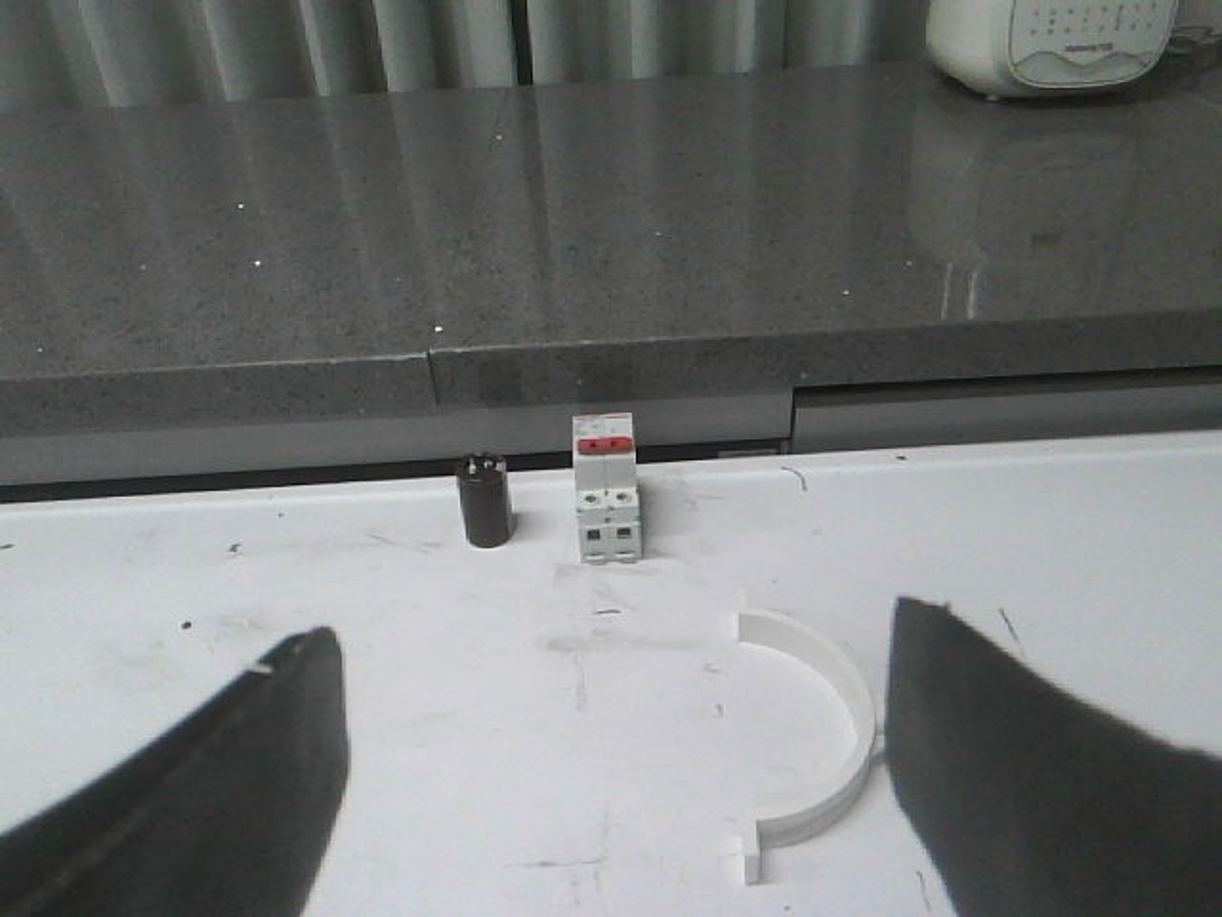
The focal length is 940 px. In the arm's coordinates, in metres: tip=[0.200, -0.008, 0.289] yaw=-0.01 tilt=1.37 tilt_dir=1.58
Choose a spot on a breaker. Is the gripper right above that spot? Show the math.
Breaker: at (604, 444)
Where the gripper would land: below the picture
Gap right in the picture ≈ -0.022 m
Gap up in the picture ≈ 0.356 m
Picture right, in the arm's axes = (cos(yaw), sin(yaw)) = (cos(-0.01), sin(-0.01)) = (1.000, -0.010)
Picture up, in the arm's axes = (-sin(yaw), cos(yaw)) = (0.010, 1.000)
Move = gap right × picture right + gap up × picture up = -0.022 × (1.000, -0.010) + 0.356 × (0.010, 1.000) = (-0.018, 0.356) m
New position = tip + move = (0.200, -0.008) + (-0.018, 0.356) = (0.182, 0.348) m
Distance to move = √((-0.018)² + 0.356²) = 0.356 m
Lined up (within 0.02 m)? 0.356 ≥ 0.02, so no
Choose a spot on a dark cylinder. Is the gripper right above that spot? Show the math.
Dark cylinder: at (482, 476)
Where the gripper would land: below the picture
Gap right in the picture ≈ -0.093 m
Gap up in the picture ≈ 0.360 m
Picture right, in the arm's axes = (cos(yaw), sin(yaw)) = (cos(-0.01), sin(-0.01)) = (1.000, -0.010)
Picture up, in the arm's axes = (-sin(yaw), cos(yaw)) = (0.010, 1.000)
Move = gap right × picture right + gap up × picture up = -0.093 × (1.000, -0.010) + 0.360 × (0.010, 1.000) = (-0.089, 0.361) m
New position = tip + move = (0.200, -0.008) + (-0.089, 0.361) = (0.111, 0.353) m
Distance to move = √((-0.089)² + 0.361²) = 0.372 m
Lined up (within 0.02 m)? 0.372 ≥ 0.02, so no
